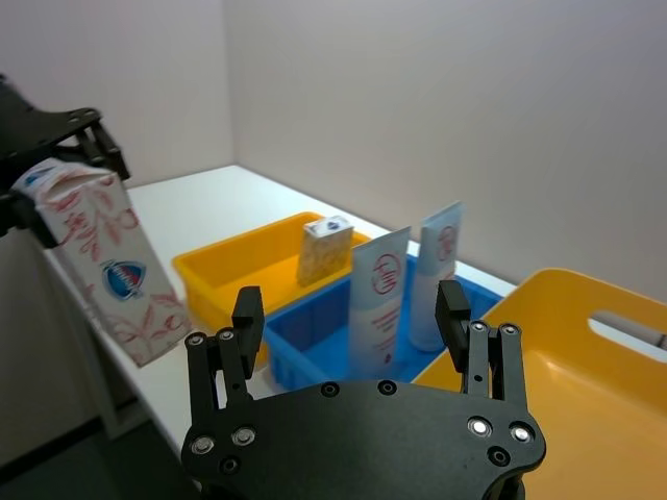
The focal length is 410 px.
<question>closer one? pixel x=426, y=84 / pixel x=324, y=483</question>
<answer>pixel x=324, y=483</answer>
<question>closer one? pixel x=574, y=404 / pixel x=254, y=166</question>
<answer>pixel x=574, y=404</answer>
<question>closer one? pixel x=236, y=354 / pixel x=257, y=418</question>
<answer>pixel x=257, y=418</answer>
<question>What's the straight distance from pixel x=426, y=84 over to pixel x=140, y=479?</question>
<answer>approximately 1107 mm</answer>
